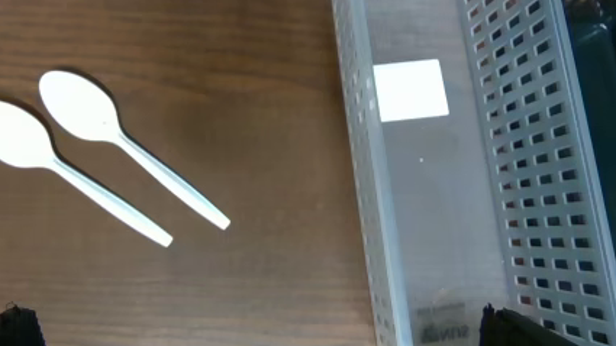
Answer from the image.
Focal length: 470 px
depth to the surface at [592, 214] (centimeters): 28
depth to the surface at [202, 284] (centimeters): 33
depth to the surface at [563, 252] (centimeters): 31
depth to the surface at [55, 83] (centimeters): 32
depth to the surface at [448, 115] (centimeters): 37
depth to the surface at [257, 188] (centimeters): 34
